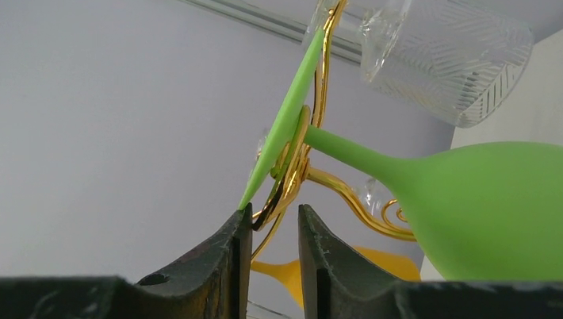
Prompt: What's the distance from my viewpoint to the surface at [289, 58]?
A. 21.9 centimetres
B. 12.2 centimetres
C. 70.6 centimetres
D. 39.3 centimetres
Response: C

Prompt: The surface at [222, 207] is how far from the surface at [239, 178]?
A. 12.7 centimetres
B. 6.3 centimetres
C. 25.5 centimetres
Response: B

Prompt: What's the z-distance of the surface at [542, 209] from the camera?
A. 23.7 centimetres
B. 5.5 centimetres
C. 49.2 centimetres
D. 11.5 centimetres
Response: D

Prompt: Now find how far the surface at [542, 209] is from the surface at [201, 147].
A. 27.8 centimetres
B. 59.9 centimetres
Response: B

